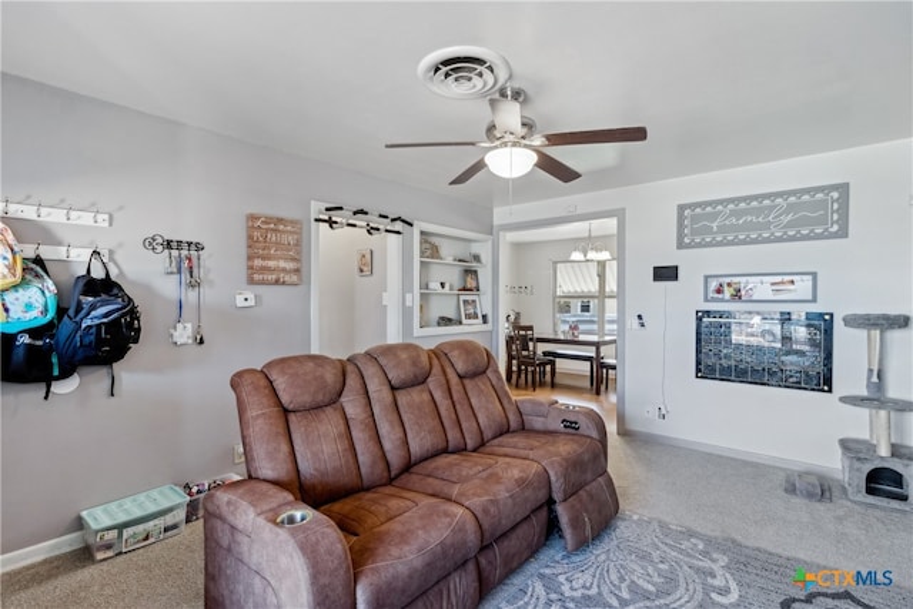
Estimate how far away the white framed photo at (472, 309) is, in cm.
548.8
